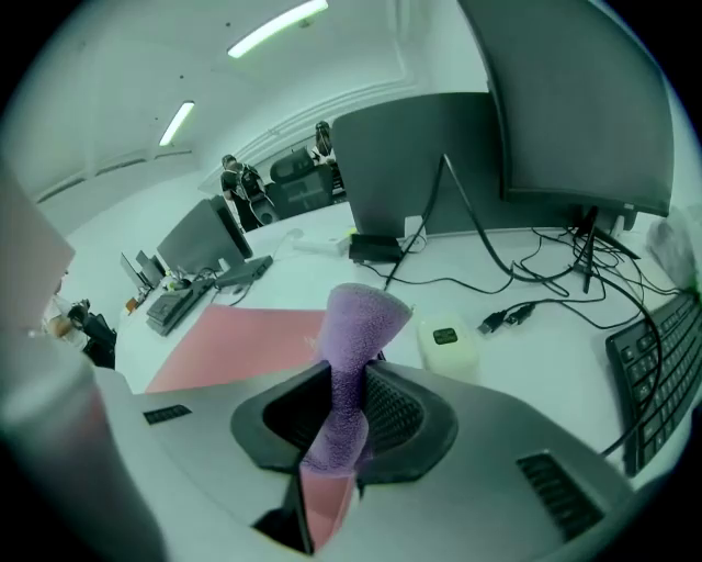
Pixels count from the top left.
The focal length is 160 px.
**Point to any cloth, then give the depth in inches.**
357,329, 4 inches

